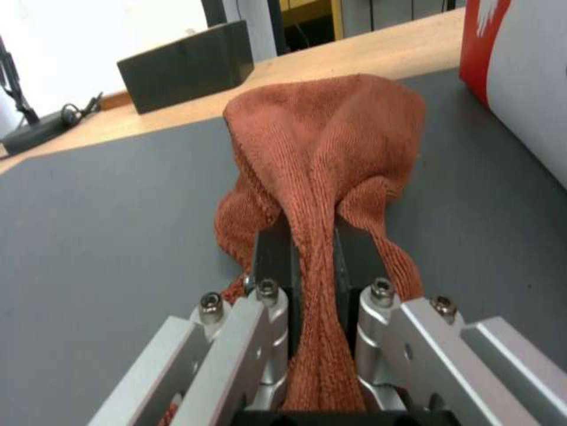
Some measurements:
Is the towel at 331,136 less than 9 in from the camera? Yes.
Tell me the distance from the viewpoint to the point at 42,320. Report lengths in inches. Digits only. 8.0
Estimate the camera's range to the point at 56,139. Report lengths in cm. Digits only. 64.3
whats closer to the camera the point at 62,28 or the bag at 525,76 bag at 525,76
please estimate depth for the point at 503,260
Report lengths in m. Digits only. 0.138
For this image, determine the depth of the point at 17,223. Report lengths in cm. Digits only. 34.3
